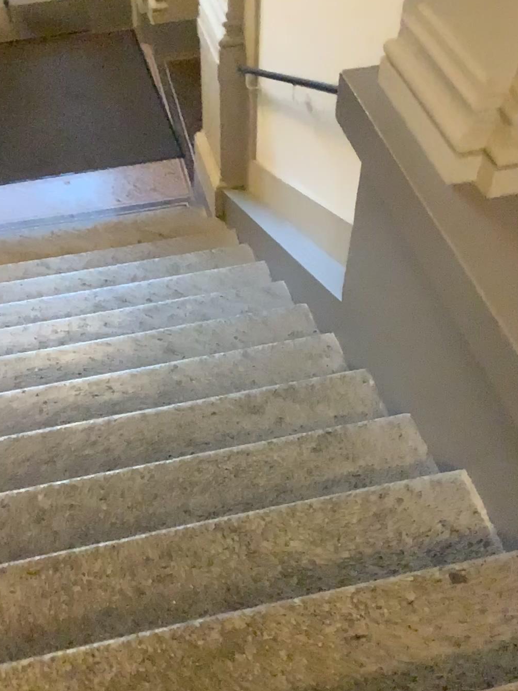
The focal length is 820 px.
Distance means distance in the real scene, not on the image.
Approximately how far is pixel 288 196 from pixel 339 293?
0.95 meters

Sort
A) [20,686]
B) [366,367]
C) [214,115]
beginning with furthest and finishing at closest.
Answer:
[214,115], [366,367], [20,686]

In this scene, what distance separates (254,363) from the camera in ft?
10.3

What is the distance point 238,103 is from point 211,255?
846 millimetres

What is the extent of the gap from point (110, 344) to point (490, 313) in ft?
6.58

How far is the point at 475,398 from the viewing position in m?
2.14

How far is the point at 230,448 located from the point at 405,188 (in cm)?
96

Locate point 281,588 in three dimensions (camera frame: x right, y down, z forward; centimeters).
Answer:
(5, 60, 201)

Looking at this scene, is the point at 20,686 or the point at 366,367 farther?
the point at 366,367

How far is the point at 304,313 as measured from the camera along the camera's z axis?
3.59 meters

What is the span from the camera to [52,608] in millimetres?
1954

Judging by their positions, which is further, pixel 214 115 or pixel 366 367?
pixel 214 115

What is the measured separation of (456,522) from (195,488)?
0.74 meters

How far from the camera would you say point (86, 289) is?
420 centimetres

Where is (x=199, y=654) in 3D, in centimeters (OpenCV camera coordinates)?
(-13, 65, 172)

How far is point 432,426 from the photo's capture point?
2424 millimetres

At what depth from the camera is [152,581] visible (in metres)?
2.01

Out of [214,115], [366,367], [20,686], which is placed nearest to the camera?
[20,686]

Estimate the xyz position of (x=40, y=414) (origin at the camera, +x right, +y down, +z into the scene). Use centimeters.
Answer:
(-78, 24, 288)

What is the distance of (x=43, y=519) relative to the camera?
90.3 inches

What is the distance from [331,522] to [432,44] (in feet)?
4.16

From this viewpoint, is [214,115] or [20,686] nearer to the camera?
[20,686]

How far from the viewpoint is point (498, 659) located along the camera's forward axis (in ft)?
5.70
